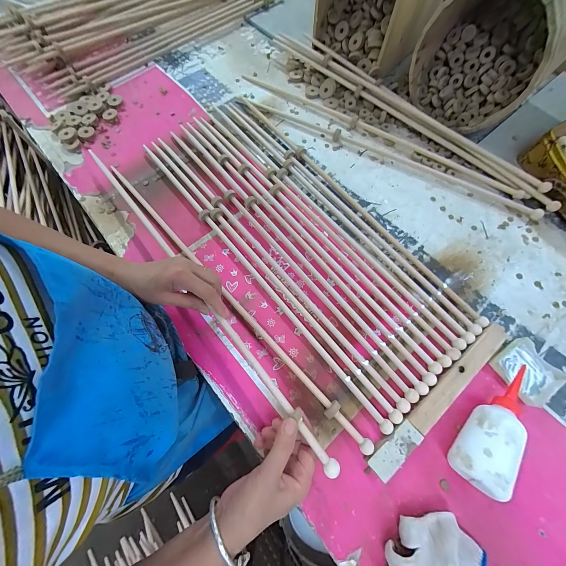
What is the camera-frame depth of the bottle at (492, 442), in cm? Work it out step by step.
Edges: (524, 365), (488, 497)
Physical span across the line of sight ≈ 18.6 cm
Span in pixels = √((524 − 488)² + (497 − 365)²) = 137 px
Focal length ≈ 240 px
Depth = focal length × physical span ÷ span in pixels = 240 × 18.6 ÷ 137 = 32.6 cm
